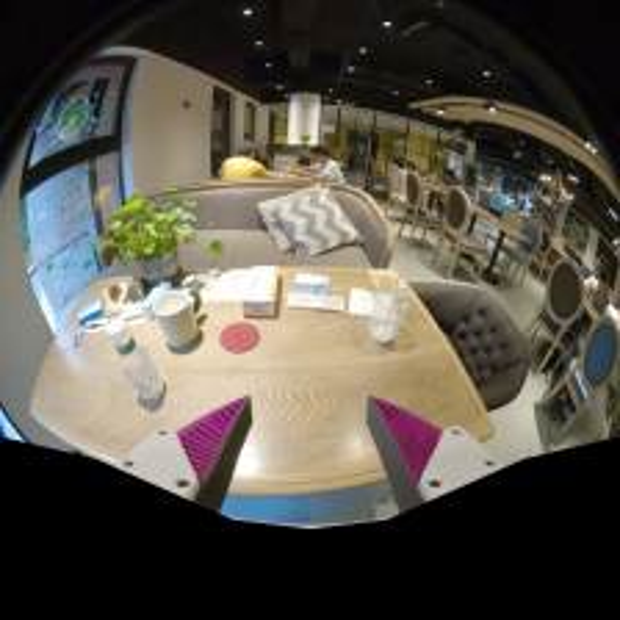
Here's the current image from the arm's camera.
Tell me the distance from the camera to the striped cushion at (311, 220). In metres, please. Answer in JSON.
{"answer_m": 1.290}

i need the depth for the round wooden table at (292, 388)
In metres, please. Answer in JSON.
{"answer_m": 0.417}

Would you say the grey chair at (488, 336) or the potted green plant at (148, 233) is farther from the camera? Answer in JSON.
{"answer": "grey chair"}

